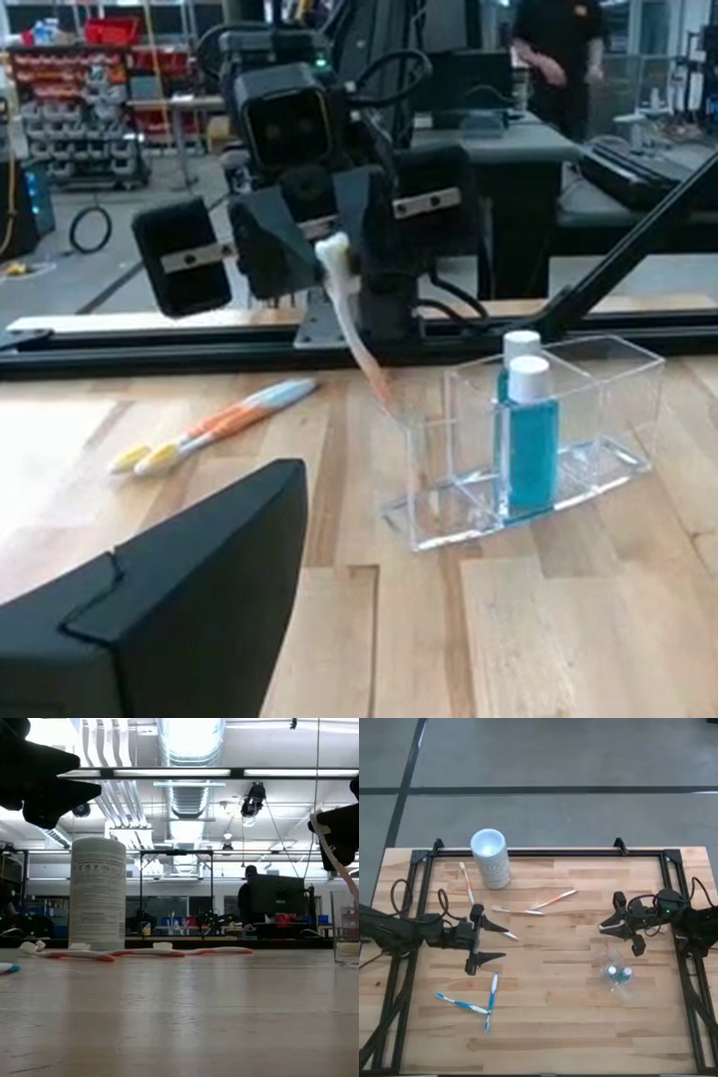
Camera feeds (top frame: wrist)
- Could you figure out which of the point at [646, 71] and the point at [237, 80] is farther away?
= point at [646, 71]
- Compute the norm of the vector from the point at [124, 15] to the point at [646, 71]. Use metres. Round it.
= 3.0
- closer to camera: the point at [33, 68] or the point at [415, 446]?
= point at [415, 446]
